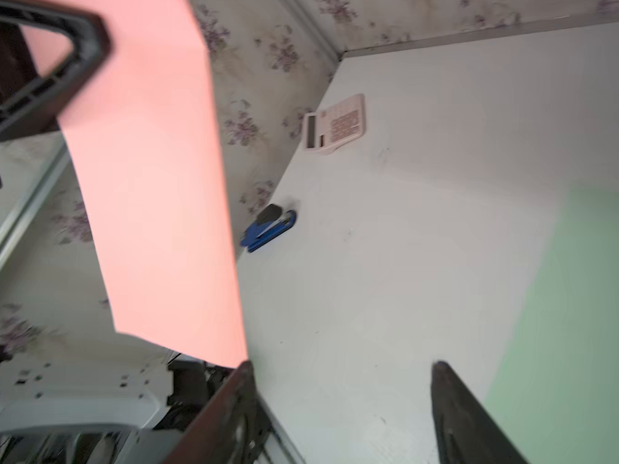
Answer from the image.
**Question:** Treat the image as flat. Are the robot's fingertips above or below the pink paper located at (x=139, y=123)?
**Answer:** The robot's fingertips appear below the pink paper located at (x=139, y=123) in the image.

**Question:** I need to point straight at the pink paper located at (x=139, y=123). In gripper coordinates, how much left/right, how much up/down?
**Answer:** It's 10.3 centimetres left and 5.0 centimetres up.

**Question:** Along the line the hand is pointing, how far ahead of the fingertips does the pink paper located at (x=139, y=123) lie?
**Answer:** 9.5 centimetres more.

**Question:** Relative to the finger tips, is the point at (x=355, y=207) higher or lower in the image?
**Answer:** The point at (x=355, y=207) is higher in the image.

